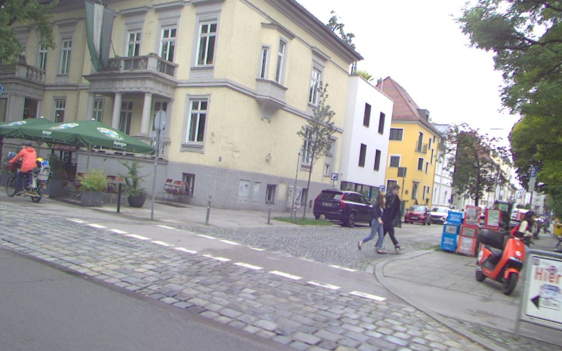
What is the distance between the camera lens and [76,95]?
88.9 ft

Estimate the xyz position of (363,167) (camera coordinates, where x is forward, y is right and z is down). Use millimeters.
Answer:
(35009, 6707, -651)

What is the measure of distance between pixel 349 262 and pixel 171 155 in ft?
48.9

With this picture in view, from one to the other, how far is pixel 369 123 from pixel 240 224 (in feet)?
75.4

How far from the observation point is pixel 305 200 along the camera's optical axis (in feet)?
91.3

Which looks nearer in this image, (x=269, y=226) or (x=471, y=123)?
(x=269, y=226)

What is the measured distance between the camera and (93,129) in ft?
52.3

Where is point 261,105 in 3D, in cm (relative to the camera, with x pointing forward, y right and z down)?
(2275, -99, -349)

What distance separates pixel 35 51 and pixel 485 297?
3187cm

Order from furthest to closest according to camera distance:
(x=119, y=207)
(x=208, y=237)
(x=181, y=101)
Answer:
(x=181, y=101), (x=119, y=207), (x=208, y=237)

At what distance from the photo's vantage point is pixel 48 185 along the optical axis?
12.8m

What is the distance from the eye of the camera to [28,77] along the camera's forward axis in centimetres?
2829

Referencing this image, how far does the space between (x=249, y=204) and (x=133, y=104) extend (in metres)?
8.32

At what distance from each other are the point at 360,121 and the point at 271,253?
25960 millimetres

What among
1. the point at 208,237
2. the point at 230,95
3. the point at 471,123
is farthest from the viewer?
the point at 230,95

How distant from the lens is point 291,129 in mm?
25478

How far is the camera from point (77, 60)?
89.6 feet

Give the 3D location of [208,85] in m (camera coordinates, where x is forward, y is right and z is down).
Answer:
(21.01, -3.42, -4.14)

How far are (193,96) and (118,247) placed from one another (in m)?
14.8

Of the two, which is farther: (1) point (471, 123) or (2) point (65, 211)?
(1) point (471, 123)

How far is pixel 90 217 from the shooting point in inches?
444

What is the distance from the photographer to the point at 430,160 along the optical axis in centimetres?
5238

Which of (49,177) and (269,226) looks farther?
(269,226)
